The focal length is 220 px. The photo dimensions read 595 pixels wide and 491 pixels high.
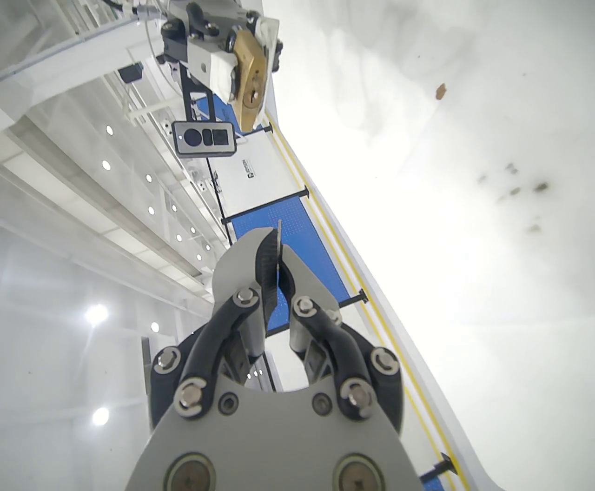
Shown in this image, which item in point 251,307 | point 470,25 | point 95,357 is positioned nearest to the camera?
point 251,307

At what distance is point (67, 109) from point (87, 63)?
0.903 metres

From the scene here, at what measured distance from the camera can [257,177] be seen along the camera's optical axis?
9.737 feet

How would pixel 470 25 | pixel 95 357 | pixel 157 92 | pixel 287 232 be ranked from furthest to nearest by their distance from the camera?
1. pixel 157 92
2. pixel 95 357
3. pixel 287 232
4. pixel 470 25

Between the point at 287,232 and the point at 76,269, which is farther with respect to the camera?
the point at 76,269

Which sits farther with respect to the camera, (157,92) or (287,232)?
(157,92)

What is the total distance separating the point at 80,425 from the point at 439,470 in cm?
426.9

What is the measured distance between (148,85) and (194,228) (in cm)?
344.7

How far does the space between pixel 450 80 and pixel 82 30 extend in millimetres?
6154

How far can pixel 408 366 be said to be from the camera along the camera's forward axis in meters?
1.738

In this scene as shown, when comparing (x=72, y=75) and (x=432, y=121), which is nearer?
(x=432, y=121)

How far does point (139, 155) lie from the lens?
4.856 meters

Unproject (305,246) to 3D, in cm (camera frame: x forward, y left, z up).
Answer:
(246.9, -26.1, 2.0)

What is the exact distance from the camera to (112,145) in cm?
434.6

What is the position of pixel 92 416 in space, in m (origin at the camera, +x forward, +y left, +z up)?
(2.963, 2.751, -2.461)

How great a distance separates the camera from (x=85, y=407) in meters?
2.929

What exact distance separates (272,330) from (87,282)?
137.01 inches

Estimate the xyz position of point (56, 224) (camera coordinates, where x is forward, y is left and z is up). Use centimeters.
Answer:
(336.8, 363.7, 37.5)

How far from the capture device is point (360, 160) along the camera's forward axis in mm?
364

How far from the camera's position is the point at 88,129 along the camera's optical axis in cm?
391.9

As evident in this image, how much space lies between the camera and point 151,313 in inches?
181.36

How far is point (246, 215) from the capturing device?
2706 mm

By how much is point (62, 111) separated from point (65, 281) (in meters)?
3.008
